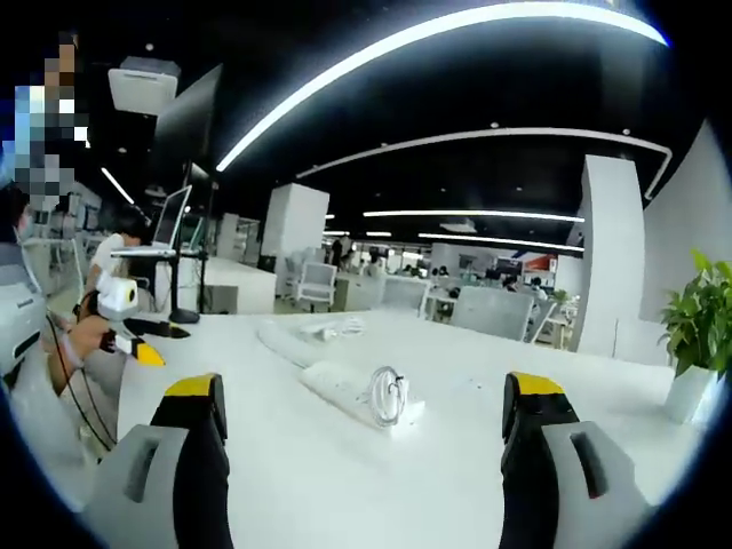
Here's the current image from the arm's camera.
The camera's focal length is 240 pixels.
- Estimate depth: the spot near (327, 328). Reply in plain English.
- In this image, the depth of the spot near (327, 328) is roughly 0.65 metres.
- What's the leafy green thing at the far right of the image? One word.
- Plant
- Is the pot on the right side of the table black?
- No, the pot on the right is white.
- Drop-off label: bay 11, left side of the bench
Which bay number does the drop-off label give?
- The label gives bay 11.
- Which sits further from the lens, the stand near (176, 286) or the spot near (342, 382)? Reply in plain English.
- Between the spot near (342, 382) and the stand near (176, 286), the more distant from the lens is the stand.
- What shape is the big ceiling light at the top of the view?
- long curved strip
